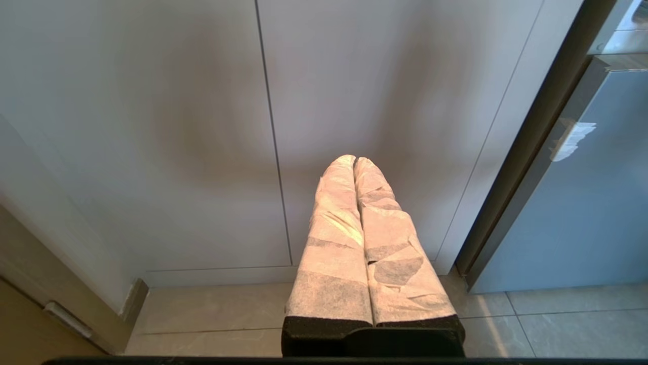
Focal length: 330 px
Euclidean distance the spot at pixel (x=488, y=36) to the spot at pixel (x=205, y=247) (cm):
83.9
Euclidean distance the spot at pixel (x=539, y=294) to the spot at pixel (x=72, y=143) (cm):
135.6
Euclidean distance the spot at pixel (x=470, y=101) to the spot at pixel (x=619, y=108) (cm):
24.6
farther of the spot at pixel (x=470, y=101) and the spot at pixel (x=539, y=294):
spot at pixel (x=539, y=294)
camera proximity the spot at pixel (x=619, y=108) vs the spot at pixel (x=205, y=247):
spot at pixel (x=619, y=108)
